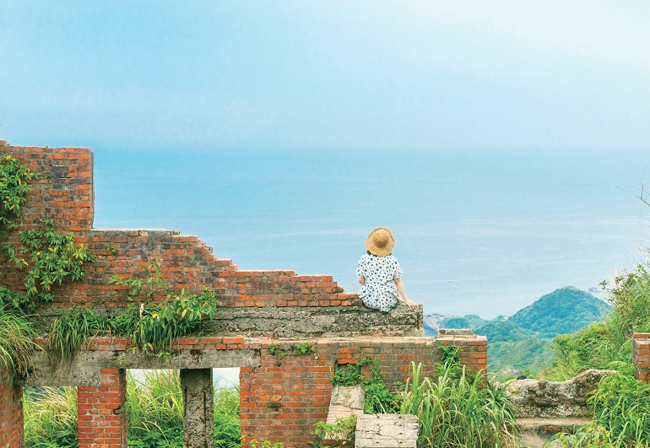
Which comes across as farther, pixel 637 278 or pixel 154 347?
pixel 637 278

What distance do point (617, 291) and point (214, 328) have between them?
7.08 metres

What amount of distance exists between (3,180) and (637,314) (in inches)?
376

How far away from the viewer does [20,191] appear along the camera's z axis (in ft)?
29.8

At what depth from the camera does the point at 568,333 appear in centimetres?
1376

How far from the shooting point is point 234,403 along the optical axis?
12086 mm

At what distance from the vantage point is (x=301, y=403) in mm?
8859

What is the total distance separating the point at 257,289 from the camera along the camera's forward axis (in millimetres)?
9180

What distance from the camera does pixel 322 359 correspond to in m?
8.83

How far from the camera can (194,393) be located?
372 inches

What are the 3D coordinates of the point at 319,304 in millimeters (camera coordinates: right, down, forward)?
(-68, 988, 9203)

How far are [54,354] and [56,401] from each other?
9.80 ft

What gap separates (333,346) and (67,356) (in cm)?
320

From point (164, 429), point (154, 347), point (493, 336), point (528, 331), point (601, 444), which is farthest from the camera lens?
point (528, 331)

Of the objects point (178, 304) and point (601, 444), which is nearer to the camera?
point (601, 444)

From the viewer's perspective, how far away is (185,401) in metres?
9.46

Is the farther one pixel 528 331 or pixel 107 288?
pixel 528 331

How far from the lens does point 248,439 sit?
8.89 meters

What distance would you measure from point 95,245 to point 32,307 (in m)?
1.12

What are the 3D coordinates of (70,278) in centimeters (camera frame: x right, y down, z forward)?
(-315, 68, 923)

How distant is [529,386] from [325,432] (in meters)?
2.97

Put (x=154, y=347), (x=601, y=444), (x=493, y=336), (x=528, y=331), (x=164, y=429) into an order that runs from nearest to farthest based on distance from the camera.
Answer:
(x=601, y=444), (x=154, y=347), (x=164, y=429), (x=493, y=336), (x=528, y=331)

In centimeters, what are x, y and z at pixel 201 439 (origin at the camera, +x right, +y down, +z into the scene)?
(-157, 273, 948)
